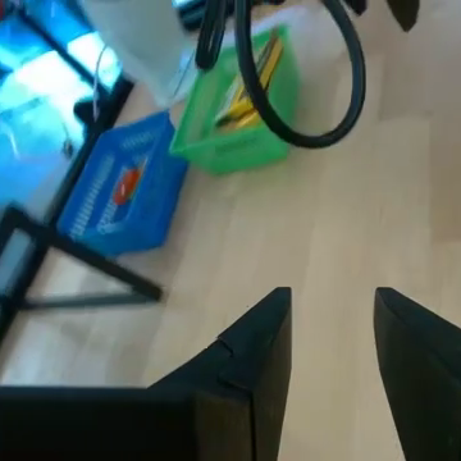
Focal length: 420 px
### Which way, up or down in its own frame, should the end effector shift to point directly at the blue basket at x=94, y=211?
down

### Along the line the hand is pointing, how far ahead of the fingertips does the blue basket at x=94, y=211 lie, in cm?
35.1

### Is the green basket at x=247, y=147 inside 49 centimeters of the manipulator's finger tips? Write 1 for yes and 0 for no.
1

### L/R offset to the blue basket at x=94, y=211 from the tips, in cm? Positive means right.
-23.7

